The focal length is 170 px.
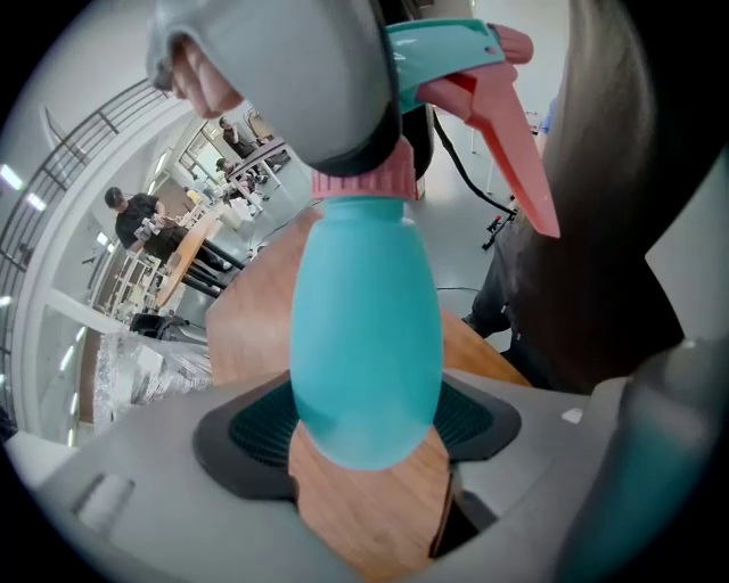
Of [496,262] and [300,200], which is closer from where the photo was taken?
[496,262]

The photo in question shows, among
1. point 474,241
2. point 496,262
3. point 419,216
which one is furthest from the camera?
point 419,216

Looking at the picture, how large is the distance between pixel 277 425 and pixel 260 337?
1.302 feet

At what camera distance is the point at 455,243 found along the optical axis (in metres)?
1.172

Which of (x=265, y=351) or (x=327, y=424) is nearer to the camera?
(x=327, y=424)

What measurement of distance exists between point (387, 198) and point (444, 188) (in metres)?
1.795

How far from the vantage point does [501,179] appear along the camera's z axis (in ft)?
4.078

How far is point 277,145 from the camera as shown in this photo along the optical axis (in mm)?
1368

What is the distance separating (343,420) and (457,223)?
4.898 feet

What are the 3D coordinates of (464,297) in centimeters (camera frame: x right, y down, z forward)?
(64.9, 7.6, 102.4)

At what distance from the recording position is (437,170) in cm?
154.5

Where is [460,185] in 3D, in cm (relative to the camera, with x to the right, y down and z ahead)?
(92.0, -96.4, 137.6)

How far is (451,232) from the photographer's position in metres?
1.211

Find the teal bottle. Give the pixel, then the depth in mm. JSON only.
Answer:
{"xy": [365, 331], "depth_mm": 52}

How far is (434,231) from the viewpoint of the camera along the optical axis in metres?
1.258

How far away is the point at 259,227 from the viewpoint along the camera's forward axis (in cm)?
215.5

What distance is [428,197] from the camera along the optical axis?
55.76 inches

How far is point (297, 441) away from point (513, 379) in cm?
38.8
